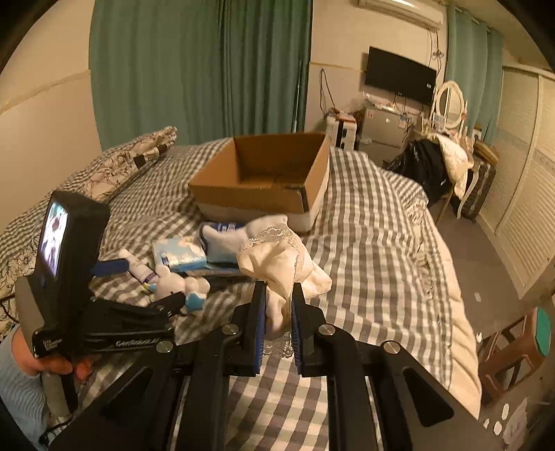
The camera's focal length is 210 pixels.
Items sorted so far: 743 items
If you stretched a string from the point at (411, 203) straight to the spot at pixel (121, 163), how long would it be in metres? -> The estimated distance from the spot at pixel (121, 163) to the point at (411, 203) is 0.934 metres.
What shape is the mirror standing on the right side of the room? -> The mirror is oval.
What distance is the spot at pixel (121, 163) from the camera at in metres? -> The camera is separated from the spot at pixel (121, 163) by 0.552 metres.
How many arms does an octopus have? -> Eight arms.
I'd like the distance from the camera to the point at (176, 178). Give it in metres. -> The camera is separated from the point at (176, 178) by 0.495 metres.
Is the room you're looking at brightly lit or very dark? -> Brightly lit.
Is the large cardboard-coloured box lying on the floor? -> No, it's on the bed.
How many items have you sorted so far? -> I have sorted 743 items so far.
